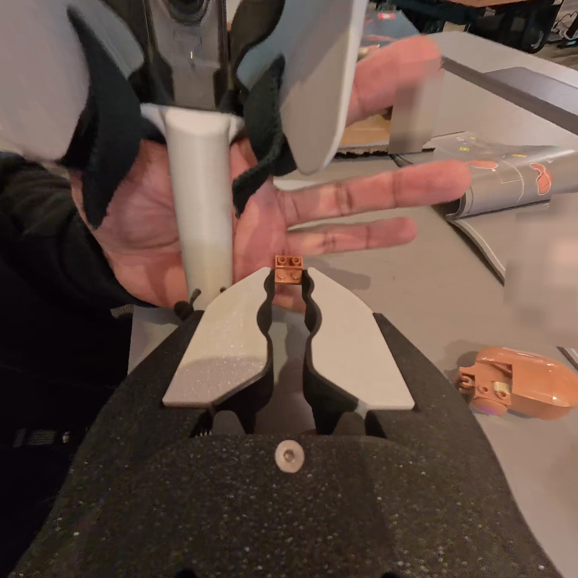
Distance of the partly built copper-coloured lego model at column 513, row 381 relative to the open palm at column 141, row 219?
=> My estimate is 21.6 centimetres.
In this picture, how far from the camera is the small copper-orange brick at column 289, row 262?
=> 14.4 centimetres from the camera.
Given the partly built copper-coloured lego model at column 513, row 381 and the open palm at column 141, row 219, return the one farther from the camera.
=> The partly built copper-coloured lego model, by depth.
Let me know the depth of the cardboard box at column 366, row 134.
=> Its depth is about 34.6 centimetres.
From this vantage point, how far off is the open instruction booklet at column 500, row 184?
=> It's roughly 22.2 centimetres from the lens.
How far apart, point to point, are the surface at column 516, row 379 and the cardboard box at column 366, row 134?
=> Best guess: 34.3 centimetres.
